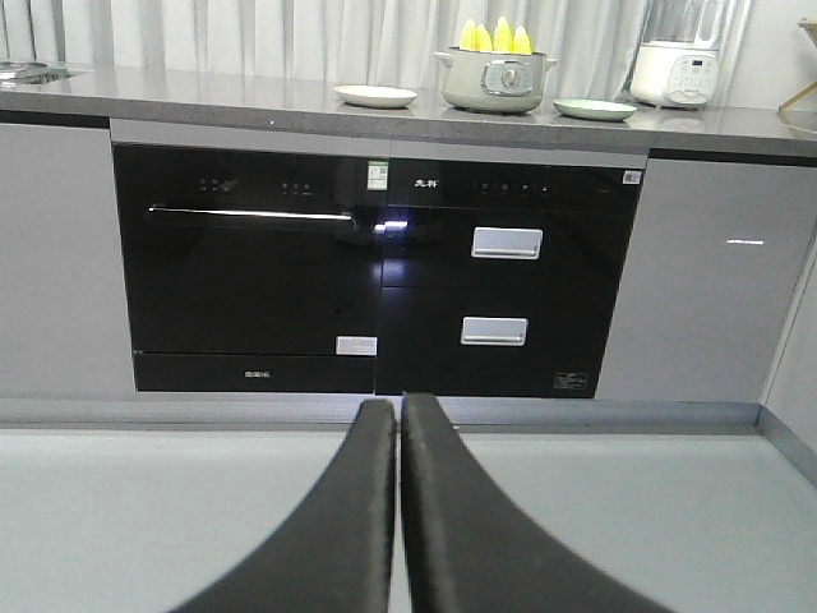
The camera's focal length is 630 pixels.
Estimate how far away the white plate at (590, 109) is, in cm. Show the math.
Actual span ≈ 17.9 cm
Opposite edges: (555, 106), (634, 113)
Span in the image = √((634 − 555)² + (113 − 106)²) = 79 px
Depth = focal length × actual span / span in the image = 630 × 17.9 / 79 = 142.7 cm
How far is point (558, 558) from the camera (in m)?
0.067
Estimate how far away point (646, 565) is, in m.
1.300
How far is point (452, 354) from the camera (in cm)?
160.9
